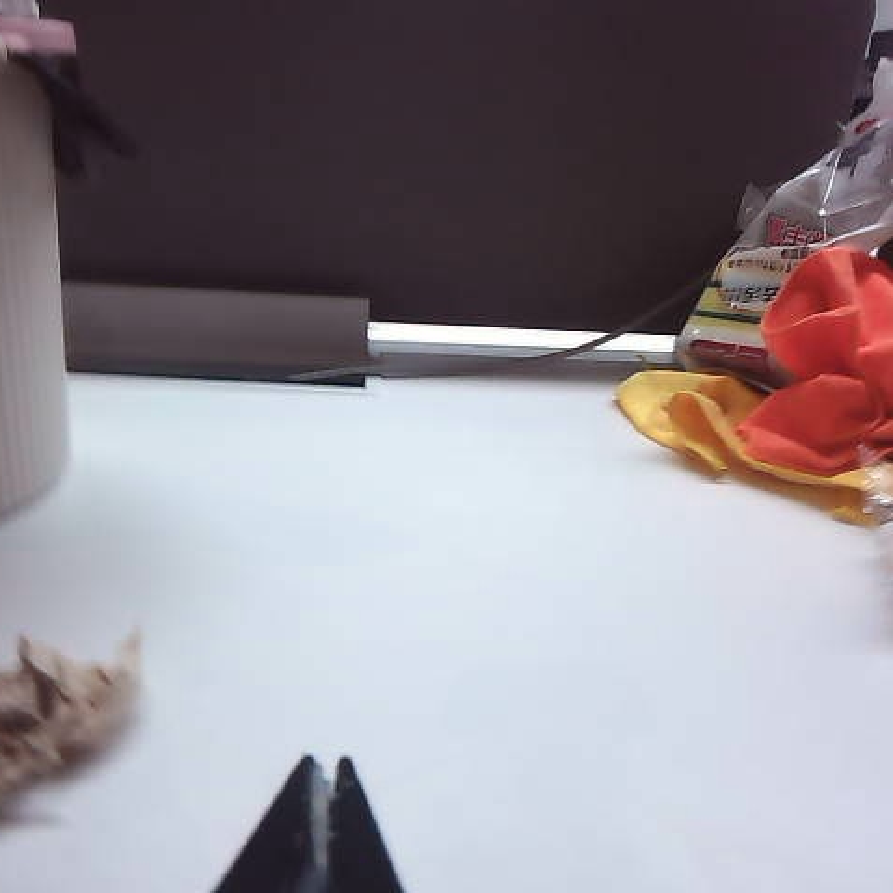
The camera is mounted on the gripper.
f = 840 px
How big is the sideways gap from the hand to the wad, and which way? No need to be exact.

left by 13 centimetres

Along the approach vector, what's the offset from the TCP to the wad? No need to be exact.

about 16 centimetres

